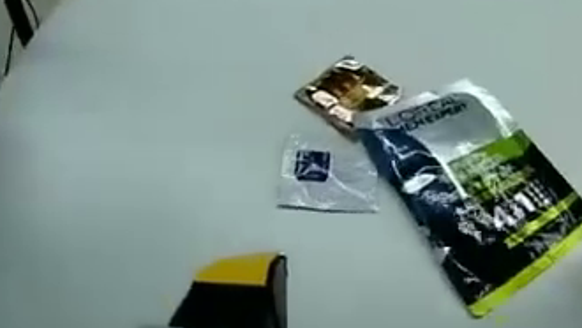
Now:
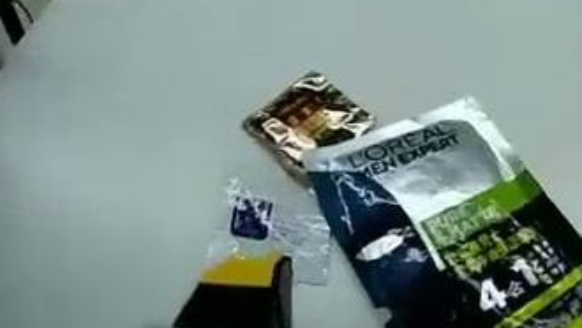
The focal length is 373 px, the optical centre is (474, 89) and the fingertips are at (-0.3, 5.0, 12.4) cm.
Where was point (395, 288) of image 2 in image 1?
[432, 211]
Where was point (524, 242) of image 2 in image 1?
[522, 180]
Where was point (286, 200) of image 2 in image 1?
[340, 151]
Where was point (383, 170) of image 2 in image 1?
[414, 127]
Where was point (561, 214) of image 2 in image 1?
[548, 161]
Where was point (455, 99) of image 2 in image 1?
[461, 78]
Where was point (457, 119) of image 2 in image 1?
[465, 92]
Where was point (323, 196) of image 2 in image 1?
[370, 147]
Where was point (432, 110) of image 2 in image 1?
[445, 85]
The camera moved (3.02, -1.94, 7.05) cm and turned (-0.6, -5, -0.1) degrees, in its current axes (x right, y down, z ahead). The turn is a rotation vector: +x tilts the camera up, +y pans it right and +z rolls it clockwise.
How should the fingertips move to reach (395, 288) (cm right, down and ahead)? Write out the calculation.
Match in image 1: (432, 211)
Lens distortion: too large to triangulate
Depth by eye ~ 15.6 cm
Right of the camera ~ -3.7 cm
Down from the camera ~ 9.4 cm
Offset = (right, down, depth) - fingertips = (-3.7, 9.4, 15.6) - (-0.3, 5.0, 12.4) = (-3.4, 4.4, 3.2) cm
Is that point where the fingertips would close? no
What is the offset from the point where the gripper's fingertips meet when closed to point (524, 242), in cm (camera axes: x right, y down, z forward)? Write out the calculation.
Match in image 1: (522, 180)
Lens distortion: too large to triangulate
Depth by eye ~ 18.6 cm
Right of the camera ~ 2.7 cm
Down from the camera ~ 8.2 cm
Offset = (right, down, depth) - fingertips = (2.7, 8.2, 18.6) - (-0.3, 5.0, 12.4) = (3.0, 3.2, 6.2) cm
Is that point where the fingertips would close? no
